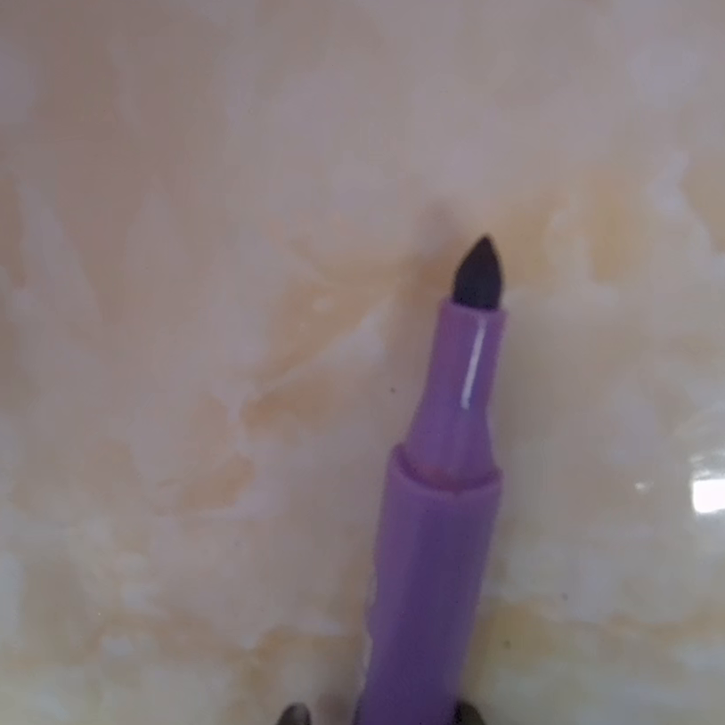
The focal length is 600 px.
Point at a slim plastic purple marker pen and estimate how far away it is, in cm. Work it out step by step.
Location: (441, 472)
Edge pixels: (375, 581), (478, 596)
Size in pixels = √((478 - 375)² + (596 - 581)²) = 104 px
Real size ≈ 1.4 cm
Distance = focal length · real size / size in pixels = 600 · 1.4 / 104 = 8.1 cm
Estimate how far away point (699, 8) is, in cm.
6.3
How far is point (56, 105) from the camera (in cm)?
8.1
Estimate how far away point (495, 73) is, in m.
0.07
